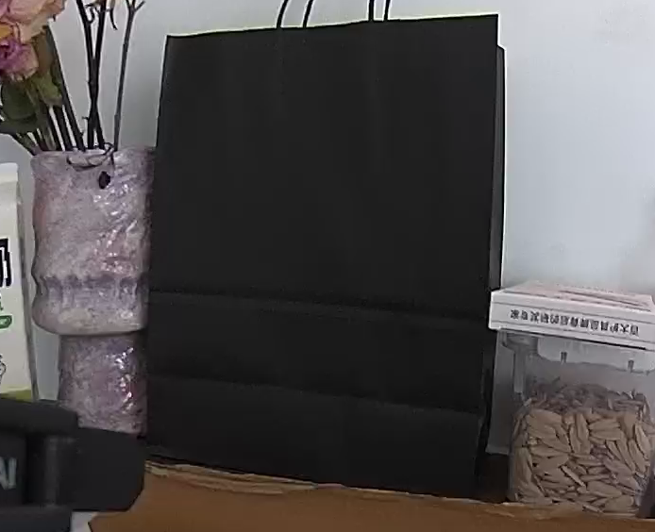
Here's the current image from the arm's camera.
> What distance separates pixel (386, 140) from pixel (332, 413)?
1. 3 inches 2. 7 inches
2.
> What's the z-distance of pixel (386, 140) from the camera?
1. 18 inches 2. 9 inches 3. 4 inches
1.
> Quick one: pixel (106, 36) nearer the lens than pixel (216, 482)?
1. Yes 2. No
2.
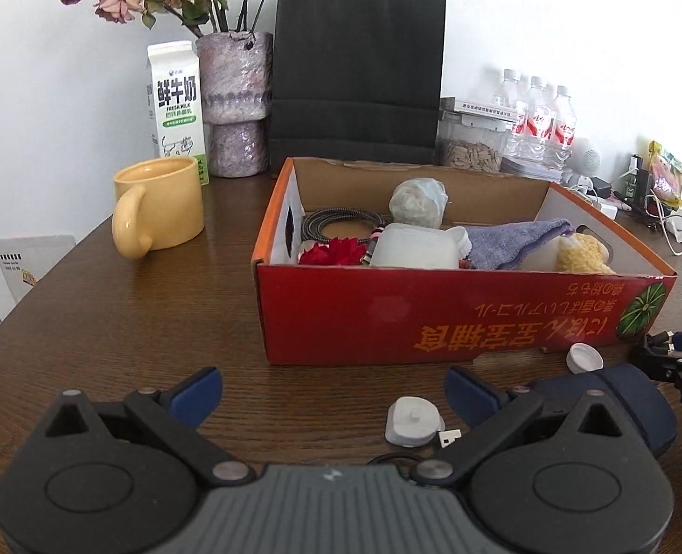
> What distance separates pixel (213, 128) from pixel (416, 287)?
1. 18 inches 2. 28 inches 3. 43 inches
1.
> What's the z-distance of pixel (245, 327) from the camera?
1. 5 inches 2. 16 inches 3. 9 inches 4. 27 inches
3.
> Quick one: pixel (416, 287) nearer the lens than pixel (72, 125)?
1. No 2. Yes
2.
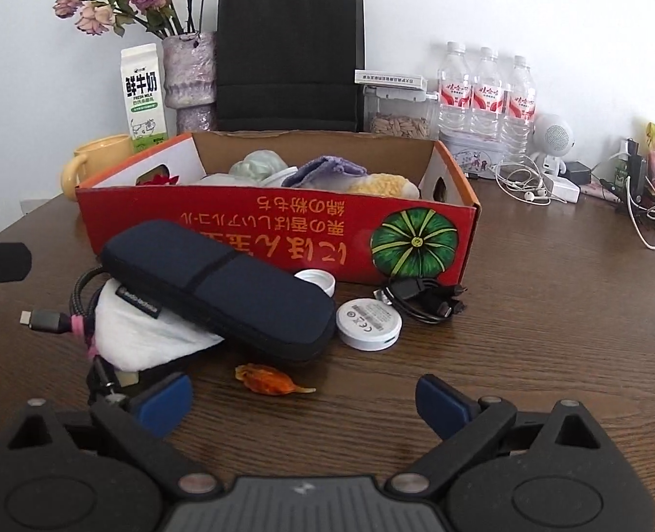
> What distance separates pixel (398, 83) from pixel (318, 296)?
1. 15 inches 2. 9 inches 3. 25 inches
1.
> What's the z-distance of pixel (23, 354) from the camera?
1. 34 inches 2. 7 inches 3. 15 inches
2.
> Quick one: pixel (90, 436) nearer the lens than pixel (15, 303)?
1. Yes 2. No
1.
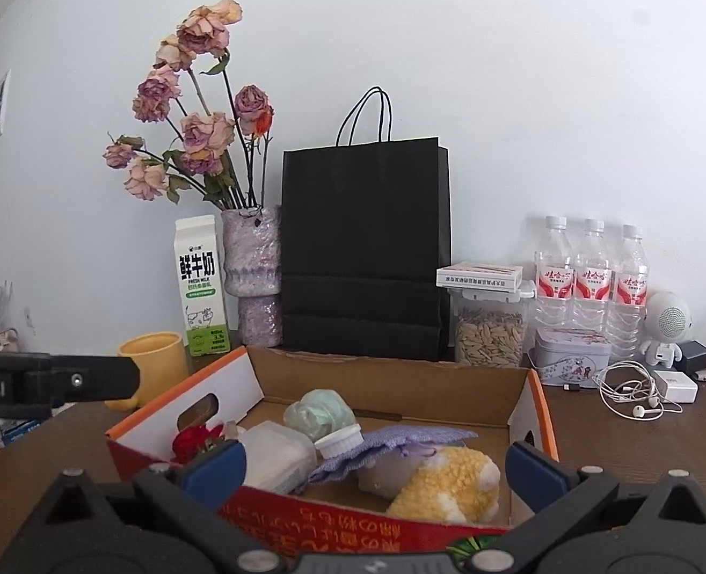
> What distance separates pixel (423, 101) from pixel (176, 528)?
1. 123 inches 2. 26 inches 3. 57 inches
2.
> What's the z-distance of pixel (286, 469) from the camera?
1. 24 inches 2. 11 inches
2.
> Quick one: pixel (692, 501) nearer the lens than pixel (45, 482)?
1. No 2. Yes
2.
